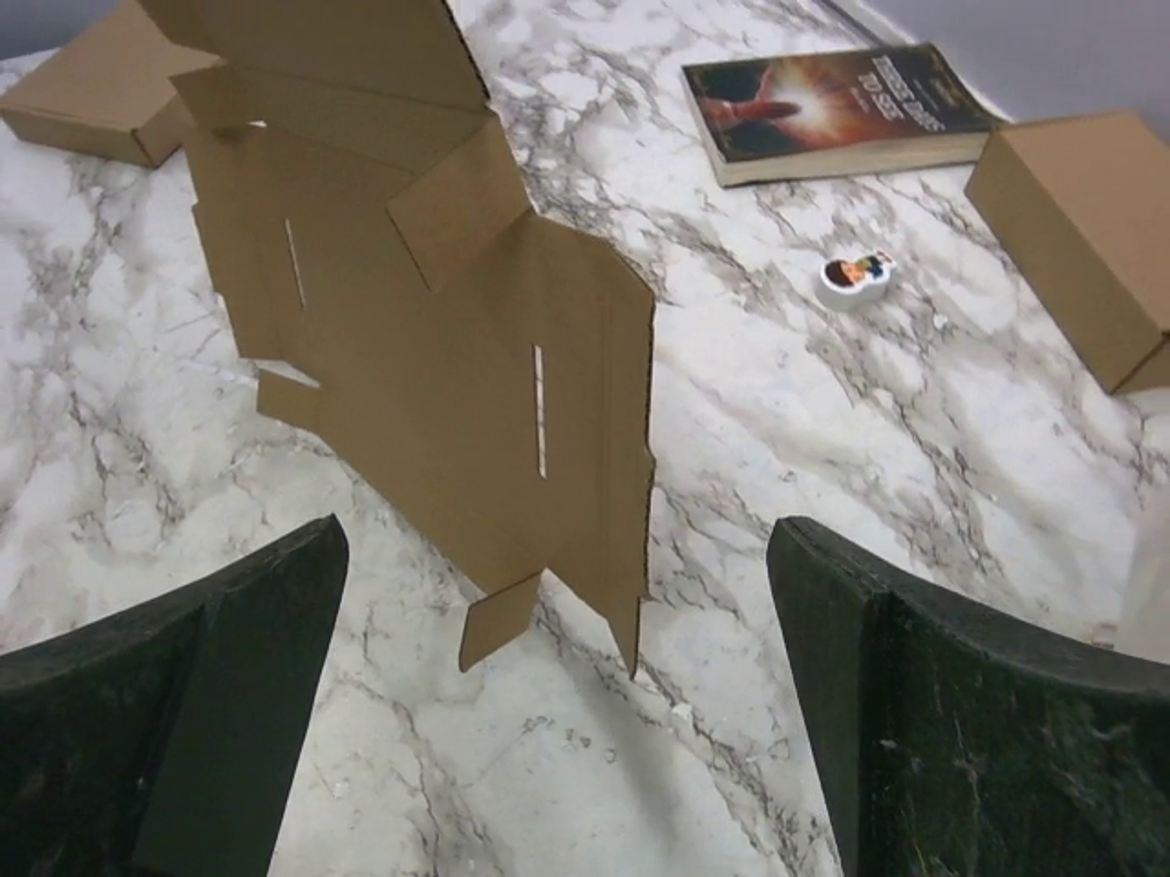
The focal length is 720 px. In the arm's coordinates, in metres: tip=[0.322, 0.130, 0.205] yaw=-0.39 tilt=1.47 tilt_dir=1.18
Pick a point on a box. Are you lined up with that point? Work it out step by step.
Box: pixel (1070, 192)
Where the gripper would land if it went straight down: (579, 734)
Offset right in the image ~ 0.293 m
Offset up in the image ~ 0.282 m
Image right, in the arm's axes = (cos(yaw), sin(yaw)) = (cos(-0.39), sin(-0.39)) = (0.925, -0.380)
Image up, in the arm's axes = (-sin(yaw), cos(yaw)) = (0.380, 0.925)
Move = offset right * image right + offset up * image up = 0.293 * (0.925, -0.380) + 0.282 * (0.380, 0.925) = (0.378, 0.150) m
Goal = tip + move = (0.322, 0.130) + (0.378, 0.150) = (0.700, 0.280) m
Distance to move = sqrt(0.378**2 + 0.150**2) = 0.407 m
Lined up (within 0.02 m)? 0.407 >= 0.02, so no
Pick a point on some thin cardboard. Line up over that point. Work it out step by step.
Thin cardboard: pixel (468, 337)
Where the gripper would land if it went straight down: (579, 734)
Offset right in the image ~ -0.033 m
Offset up in the image ~ 0.099 m
Image right, in the arm's axes = (cos(yaw), sin(yaw)) = (cos(-0.39), sin(-0.39)) = (0.925, -0.380)
Image up, in the arm's axes = (-sin(yaw), cos(yaw)) = (0.380, 0.925)
Move = offset right * image right + offset up * image up = -0.033 * (0.925, -0.380) + 0.099 * (0.380, 0.925) = (0.007, 0.104) m
Goal = tip + move = (0.322, 0.130) + (0.007, 0.104) = (0.329, 0.234) m
Distance to move = sqrt(0.007**2 + 0.104**2) = 0.104 m
Lined up before the move (within 0.02 m)? 0.104 >= 0.02, so no
